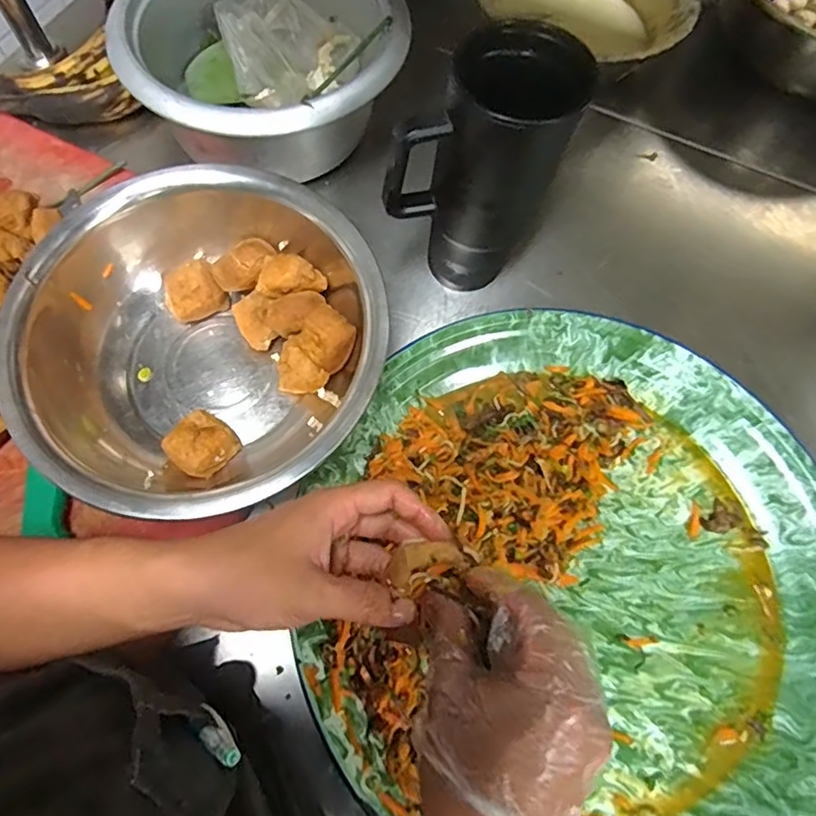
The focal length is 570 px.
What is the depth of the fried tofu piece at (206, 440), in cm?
48.1
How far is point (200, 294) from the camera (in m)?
0.515
